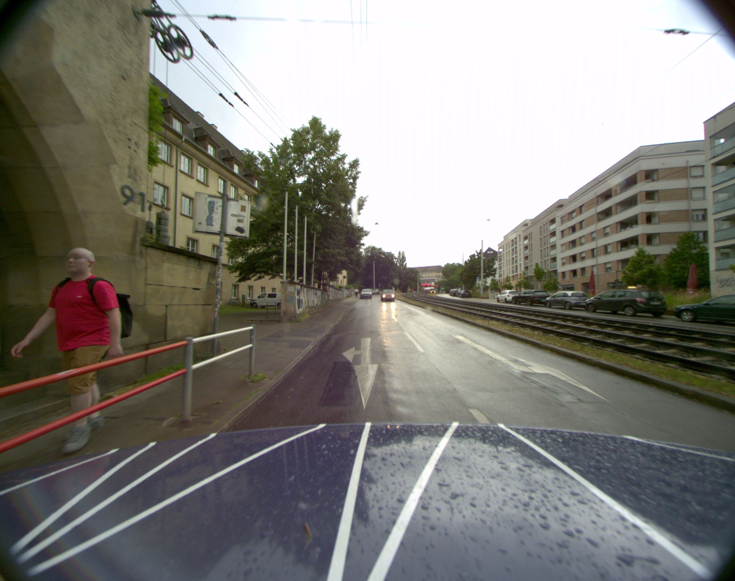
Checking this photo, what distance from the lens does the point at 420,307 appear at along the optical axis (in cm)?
2138

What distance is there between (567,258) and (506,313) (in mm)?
47945

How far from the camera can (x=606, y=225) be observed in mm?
41508

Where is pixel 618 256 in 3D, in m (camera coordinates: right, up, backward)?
(37.64, 5.58, -39.00)

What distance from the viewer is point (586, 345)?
725 cm

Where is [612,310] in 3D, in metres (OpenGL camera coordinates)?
(15.47, -1.07, -16.39)

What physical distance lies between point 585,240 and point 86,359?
6214 centimetres

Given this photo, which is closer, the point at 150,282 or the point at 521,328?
the point at 150,282

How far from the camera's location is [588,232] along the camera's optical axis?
45.8 metres

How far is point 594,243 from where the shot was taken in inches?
1746

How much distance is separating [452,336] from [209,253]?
26.6 meters

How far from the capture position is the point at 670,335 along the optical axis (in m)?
9.31

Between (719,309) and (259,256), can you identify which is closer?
(719,309)

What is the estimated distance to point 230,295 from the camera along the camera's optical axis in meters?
29.1

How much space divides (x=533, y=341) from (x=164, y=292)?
8755 millimetres

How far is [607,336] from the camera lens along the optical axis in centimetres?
816

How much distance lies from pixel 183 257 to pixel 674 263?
4846 centimetres

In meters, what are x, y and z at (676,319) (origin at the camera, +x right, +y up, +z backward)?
(15.77, -1.35, -13.24)

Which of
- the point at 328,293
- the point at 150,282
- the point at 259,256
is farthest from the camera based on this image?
the point at 328,293

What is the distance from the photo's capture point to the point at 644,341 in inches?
317

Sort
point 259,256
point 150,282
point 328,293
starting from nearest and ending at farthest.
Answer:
1. point 150,282
2. point 259,256
3. point 328,293

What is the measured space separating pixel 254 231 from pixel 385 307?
458 inches

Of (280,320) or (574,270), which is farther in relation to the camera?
(574,270)
